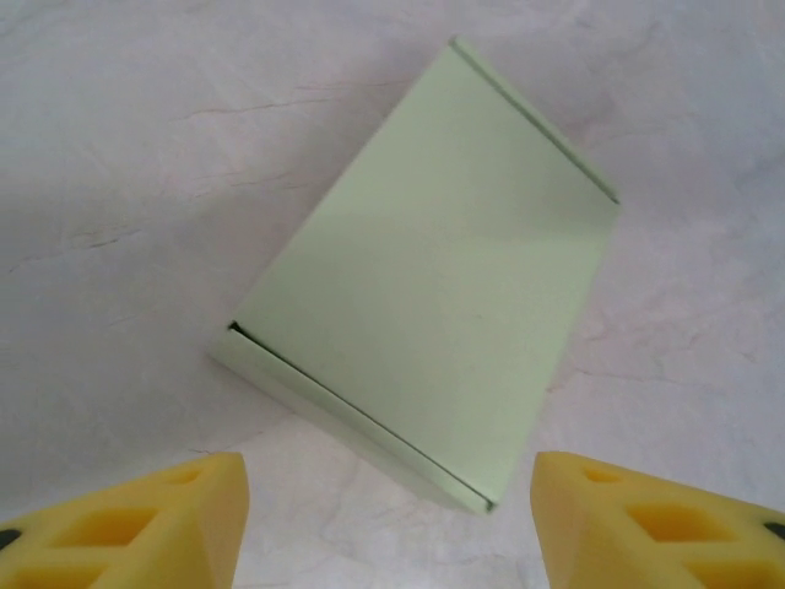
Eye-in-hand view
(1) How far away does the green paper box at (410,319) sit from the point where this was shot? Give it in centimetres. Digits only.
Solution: 15.6
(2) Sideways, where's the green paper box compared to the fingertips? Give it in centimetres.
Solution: right by 0.7
